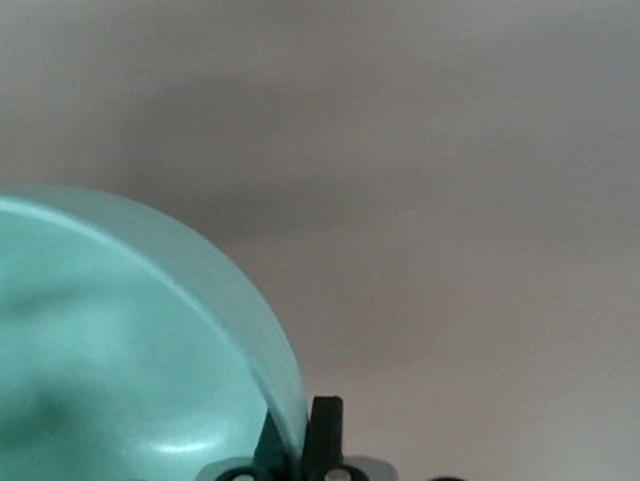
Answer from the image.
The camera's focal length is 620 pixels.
1. does the green bowl @ [40, 363] sit closer to the lens than pixel [24, 18] does
Reply YES or NO.
YES
2. Does pixel [607, 282] sit beyond the 30 in mark from the camera? Reply YES or NO.
NO
3. Which one's nearer, pixel [105, 152] or pixel [476, 43]?
Pixel [476, 43]
4. distance camera pixel [93, 64]
13.2 in
5. Quick one: depth of pixel [35, 70]?
13.5 in
6. For this image, determine the depth of pixel [217, 35].
12.5 in
7. how far away is pixel [24, 18] from pixel [476, 43]
9.4 in
